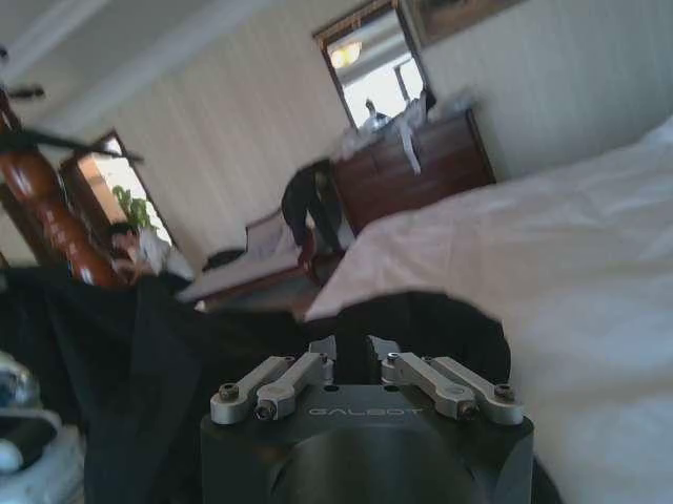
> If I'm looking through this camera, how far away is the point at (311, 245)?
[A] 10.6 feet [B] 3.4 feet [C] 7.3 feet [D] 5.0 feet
[A]
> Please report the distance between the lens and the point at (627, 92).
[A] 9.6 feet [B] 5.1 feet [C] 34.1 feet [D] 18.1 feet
[A]
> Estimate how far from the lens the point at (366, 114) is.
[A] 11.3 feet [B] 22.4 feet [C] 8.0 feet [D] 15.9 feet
[A]
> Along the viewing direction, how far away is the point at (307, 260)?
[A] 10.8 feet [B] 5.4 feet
[A]
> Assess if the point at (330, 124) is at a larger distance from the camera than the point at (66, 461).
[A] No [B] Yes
[B]
